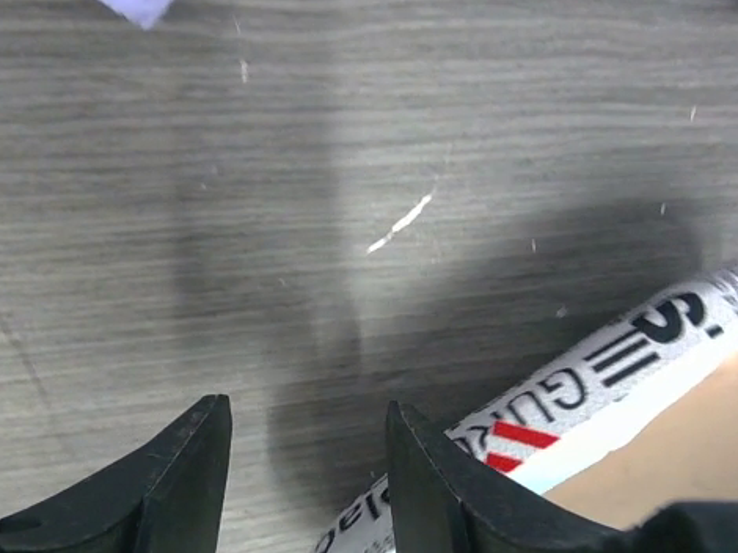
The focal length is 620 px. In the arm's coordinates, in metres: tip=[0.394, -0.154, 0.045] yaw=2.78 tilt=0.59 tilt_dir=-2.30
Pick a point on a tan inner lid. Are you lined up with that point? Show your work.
Tan inner lid: at (699, 442)
Going straight down, the gripper lands at: (282, 369)
Offset right in the image ≈ 0.115 m
Offset up in the image ≈ -0.018 m
Image right, in the arm's axes = (cos(yaw), sin(yaw)) = (cos(2.78), sin(2.78)) = (-0.935, 0.354)
Image up, in the arm's axes = (-sin(yaw), cos(yaw)) = (-0.354, -0.935)
Move = offset right × image right + offset up × image up = 0.115 × (-0.935, 0.354) + (-0.018) × (-0.354, -0.935) = (-0.101, 0.058) m
Goal = tip + move = (0.394, -0.154) + (-0.101, 0.058) = (0.293, -0.096) m
Distance to move = √((-0.101)² + 0.058²) = 0.116 m
Lined up (within 0.02 m)? 0.116 ≥ 0.02, so no
